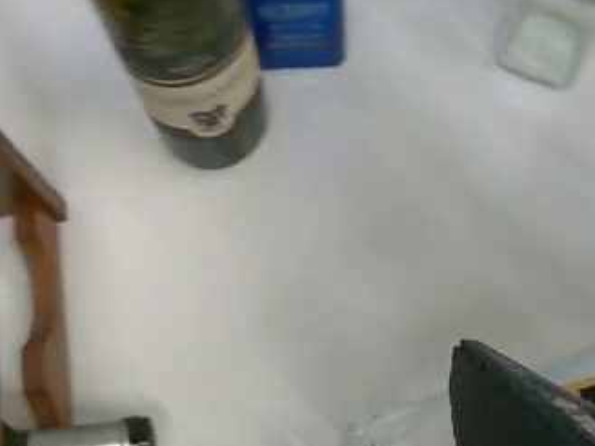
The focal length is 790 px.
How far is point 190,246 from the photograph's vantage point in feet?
1.651

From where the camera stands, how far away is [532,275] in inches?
19.13

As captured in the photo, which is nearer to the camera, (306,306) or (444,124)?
(306,306)

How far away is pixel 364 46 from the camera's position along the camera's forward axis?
0.544m

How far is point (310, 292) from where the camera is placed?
489 mm

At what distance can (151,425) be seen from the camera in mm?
435

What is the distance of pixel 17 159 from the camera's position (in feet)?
1.434

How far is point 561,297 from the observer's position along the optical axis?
48.1cm

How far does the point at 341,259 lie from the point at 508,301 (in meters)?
0.103

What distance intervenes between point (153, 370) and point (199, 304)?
49mm

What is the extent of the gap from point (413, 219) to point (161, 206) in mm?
163

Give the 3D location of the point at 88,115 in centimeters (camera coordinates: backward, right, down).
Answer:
(-54.0, -14.7, -7.4)

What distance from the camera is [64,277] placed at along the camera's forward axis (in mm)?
501

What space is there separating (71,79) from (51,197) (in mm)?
102

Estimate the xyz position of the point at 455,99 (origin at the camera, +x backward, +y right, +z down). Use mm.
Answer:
(-528, 101, -80)

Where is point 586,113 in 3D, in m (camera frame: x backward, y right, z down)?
(-0.519, 0.182, -0.069)

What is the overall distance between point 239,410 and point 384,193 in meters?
0.164

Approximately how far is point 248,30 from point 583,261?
0.797 feet

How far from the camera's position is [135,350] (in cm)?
48.3

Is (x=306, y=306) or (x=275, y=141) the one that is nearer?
(x=306, y=306)
